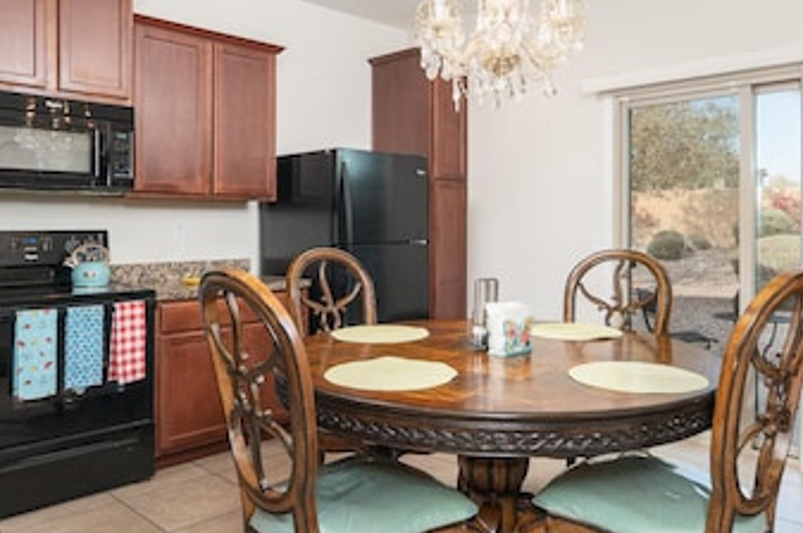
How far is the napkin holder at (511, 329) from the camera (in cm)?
219.1
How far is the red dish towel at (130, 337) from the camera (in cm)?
310.5
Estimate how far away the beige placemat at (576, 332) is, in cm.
261.7
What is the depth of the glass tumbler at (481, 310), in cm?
233.0
